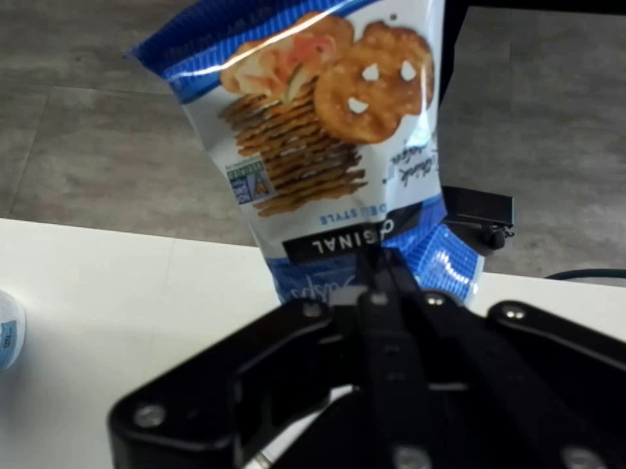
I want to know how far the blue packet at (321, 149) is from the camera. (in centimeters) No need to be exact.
15 centimeters

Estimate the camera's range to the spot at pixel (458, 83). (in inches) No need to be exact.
59 inches

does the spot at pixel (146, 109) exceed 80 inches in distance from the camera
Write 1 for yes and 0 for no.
0

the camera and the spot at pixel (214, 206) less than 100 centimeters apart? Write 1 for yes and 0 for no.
0

